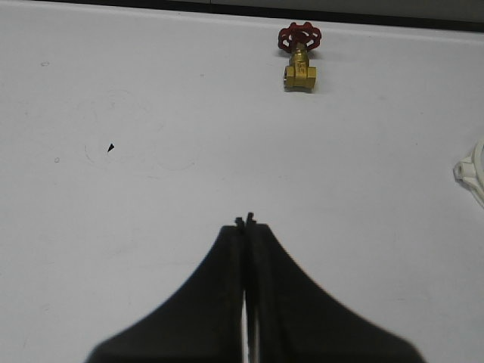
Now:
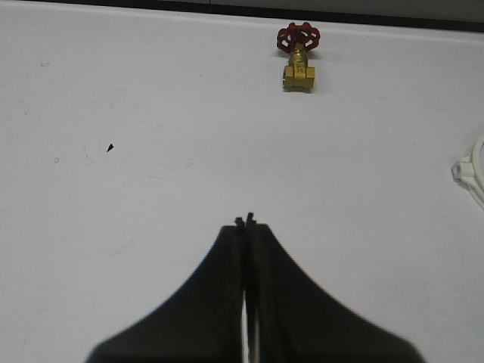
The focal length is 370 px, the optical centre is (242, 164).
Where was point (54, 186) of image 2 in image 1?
[54, 186]
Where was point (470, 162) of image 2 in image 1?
[471, 162]
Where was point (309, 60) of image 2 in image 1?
[310, 60]
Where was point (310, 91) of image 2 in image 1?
[311, 91]
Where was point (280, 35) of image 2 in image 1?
[281, 34]
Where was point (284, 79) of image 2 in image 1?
[285, 79]
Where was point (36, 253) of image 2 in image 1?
[36, 254]
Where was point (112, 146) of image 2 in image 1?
[112, 146]
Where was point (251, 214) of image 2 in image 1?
[251, 214]
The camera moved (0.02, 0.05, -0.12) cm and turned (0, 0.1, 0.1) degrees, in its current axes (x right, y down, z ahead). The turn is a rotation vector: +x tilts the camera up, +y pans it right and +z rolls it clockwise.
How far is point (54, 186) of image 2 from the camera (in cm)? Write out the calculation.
Same point in image 1: (54, 186)
Lens distortion: small
Corrected for the turn = (54, 186) rotated by (0, -0.1, -0.1) degrees = (53, 186)
Shift in x = 53 − 54 = -1 px, too small to triangulate
Depth ≈ 35.5 cm
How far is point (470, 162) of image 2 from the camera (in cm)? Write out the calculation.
Same point in image 1: (471, 162)
Lens distortion: small
Corrected for the turn = (471, 162) rotated by (0, -0.1, -0.1) degrees = (470, 162)
Shift in x = 470 − 470 = 0 px, too small to triangulate
Depth ≈ 38.4 cm
